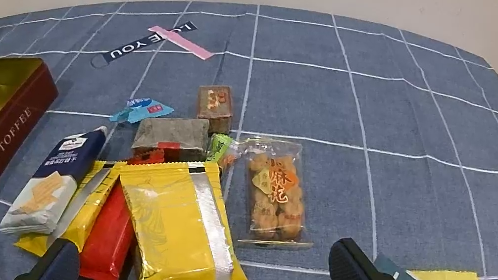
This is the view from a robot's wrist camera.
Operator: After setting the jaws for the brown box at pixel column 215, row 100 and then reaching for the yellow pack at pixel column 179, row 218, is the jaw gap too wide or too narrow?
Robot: Too narrow
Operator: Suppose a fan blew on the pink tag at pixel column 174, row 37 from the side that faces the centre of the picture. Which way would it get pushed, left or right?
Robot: Left
